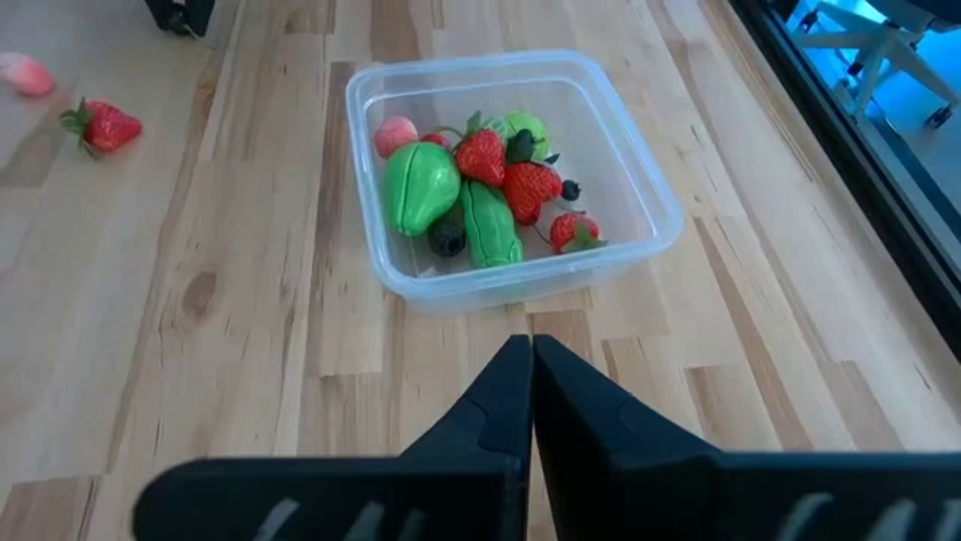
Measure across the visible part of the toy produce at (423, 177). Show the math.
True size ≈ 5.6 cm
Opposite edges: (423, 143), (423, 232)
Apparent size = 232 - 143 = 89 px
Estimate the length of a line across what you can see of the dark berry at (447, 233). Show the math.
True size ≈ 2.4 cm
Opposite edges: (447, 218), (447, 256)
Apparent size = 256 - 218 = 38 px
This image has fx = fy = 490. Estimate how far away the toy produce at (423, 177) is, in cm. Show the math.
Depth = focal length × true size / apparent size = 490 × 5.6 / 89 = 30.8 cm
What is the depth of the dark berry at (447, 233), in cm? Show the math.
Depth = focal length × true size / apparent size = 490 × 2.4 / 38 = 30.9 cm
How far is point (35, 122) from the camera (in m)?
0.35
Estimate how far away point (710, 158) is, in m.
0.40
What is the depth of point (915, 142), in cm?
195.4
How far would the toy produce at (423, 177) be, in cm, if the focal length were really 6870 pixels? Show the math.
Depth = focal length × true size / apparent size = 6870 × 5.6 / 89 = 432.3 cm
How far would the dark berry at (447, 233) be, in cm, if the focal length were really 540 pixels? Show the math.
Depth = focal length × true size / apparent size = 540 × 2.4 / 38 = 34.1 cm
